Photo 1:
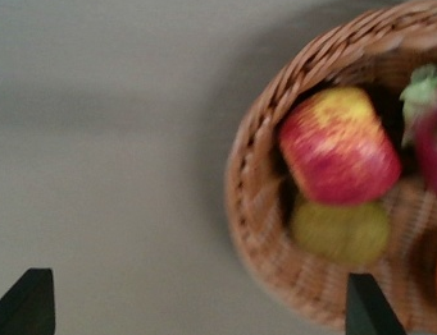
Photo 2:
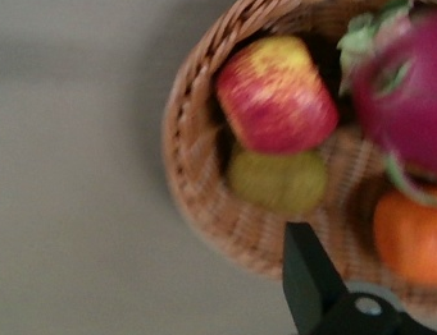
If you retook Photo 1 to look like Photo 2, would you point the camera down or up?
Down
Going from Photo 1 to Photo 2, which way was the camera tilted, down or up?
Down
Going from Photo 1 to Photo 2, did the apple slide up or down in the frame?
Up
